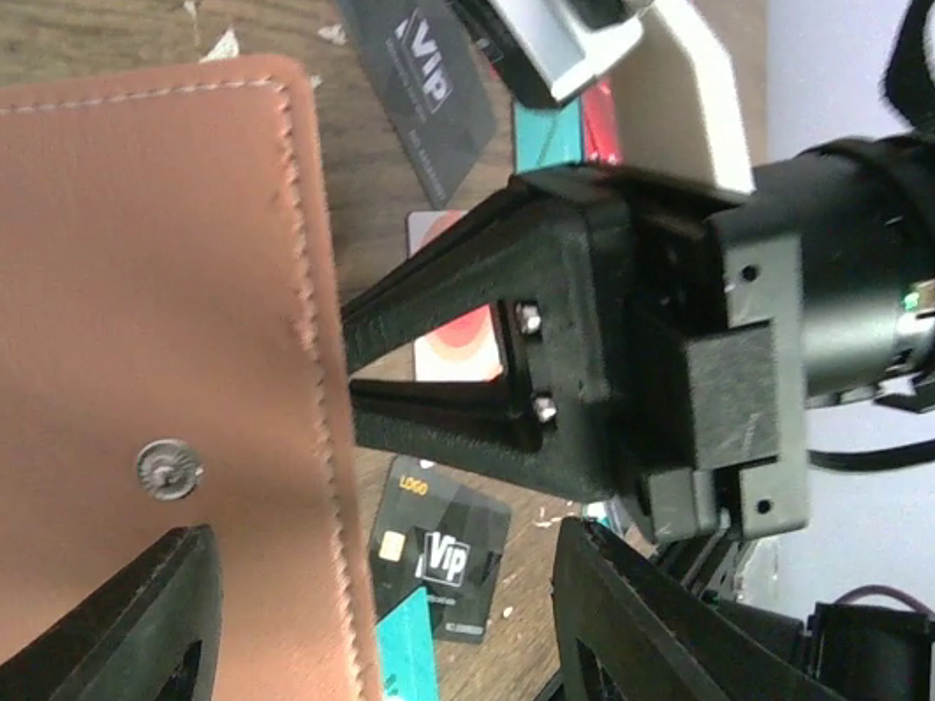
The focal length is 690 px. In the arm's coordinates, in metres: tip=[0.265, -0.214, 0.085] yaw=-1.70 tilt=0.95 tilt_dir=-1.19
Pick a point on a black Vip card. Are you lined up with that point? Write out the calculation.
Black Vip card: at (409, 39)
Going straight down, the gripper lands at: (99, 476)
Offset right in the picture: about 0.104 m
Offset up in the picture: about 0.119 m
Picture right, in the arm's axes = (cos(yaw), sin(yaw)) = (cos(-1.70), sin(-1.70)) = (-0.129, -0.992)
Picture up, in the arm's axes = (-sin(yaw), cos(yaw)) = (0.992, -0.129)
Move = offset right * picture right + offset up * picture up = 0.104 * (-0.129, -0.992) + 0.119 * (0.992, -0.129) = (0.105, -0.119) m
Goal = tip + move = (0.265, -0.214) + (0.105, -0.119) = (0.370, -0.333) m
Distance to move = sqrt(0.105^2 + (-0.119)^2) = 0.159 m
Lined up (within 0.02 m)? 0.159 >= 0.02, so no
